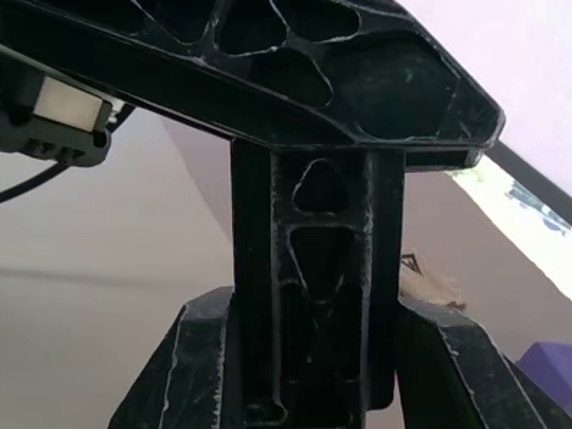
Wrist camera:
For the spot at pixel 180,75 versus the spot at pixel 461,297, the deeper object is the spot at pixel 461,297.
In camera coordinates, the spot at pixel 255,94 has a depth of 0.074 m.
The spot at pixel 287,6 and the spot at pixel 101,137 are 0.067 m apart.
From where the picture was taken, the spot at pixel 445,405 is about 0.069 m away.
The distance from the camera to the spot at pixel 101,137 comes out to 0.125 m.
